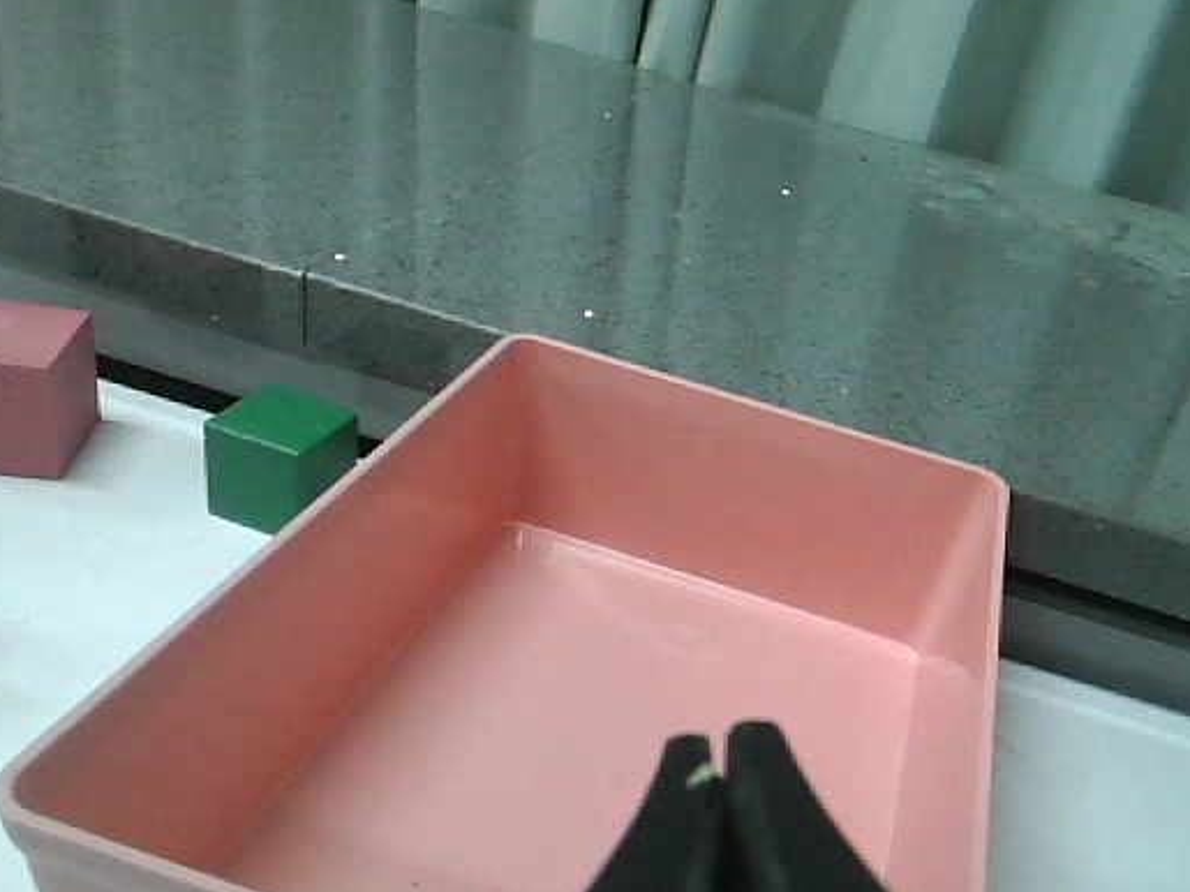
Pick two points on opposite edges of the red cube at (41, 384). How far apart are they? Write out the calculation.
Real size ~ 8.0 cm
Edges: (41, 306), (41, 477)
Size in the image = 477 - 306 = 171 px
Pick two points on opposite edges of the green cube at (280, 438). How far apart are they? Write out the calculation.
Real size ~ 6.6 cm
Edges: (252, 525), (296, 391)
Size in the image = sqrt((296 - 252)**2 + (525 - 391)**2) = 141 px
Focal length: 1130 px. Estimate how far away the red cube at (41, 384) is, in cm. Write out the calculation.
Distance = focal length * real size / size in the image = 1130 * 8.0 / 171 = 52.9 cm
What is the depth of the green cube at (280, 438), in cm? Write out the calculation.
Distance = focal length * real size / size in the image = 1130 * 6.6 / 141 = 52.9 cm
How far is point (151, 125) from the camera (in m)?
0.66
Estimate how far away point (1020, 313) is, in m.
0.73
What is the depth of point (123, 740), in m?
0.31
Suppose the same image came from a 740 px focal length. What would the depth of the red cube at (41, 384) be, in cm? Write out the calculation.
Distance = focal length * real size / size in the image = 740 * 8.0 / 171 = 34.6 cm
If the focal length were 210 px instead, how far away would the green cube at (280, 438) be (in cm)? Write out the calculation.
Distance = focal length * real size / size in the image = 210 * 6.6 / 141 = 9.8 cm
